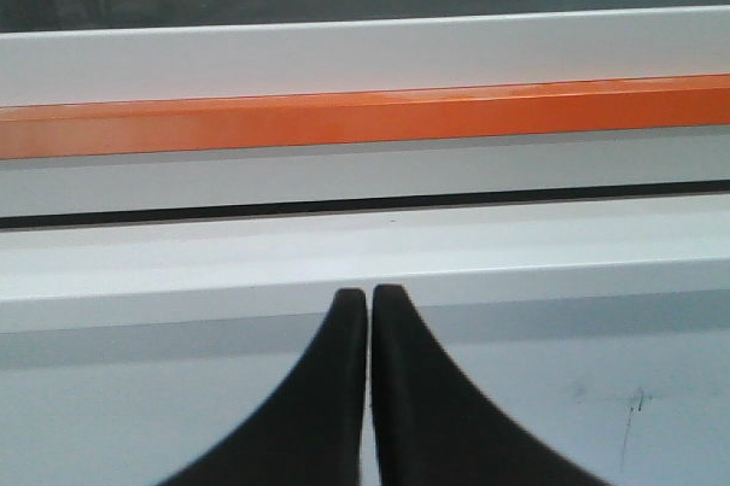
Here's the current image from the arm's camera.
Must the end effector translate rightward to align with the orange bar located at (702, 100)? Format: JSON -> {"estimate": true}
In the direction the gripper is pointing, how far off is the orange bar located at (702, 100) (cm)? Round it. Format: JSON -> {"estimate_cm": 20}
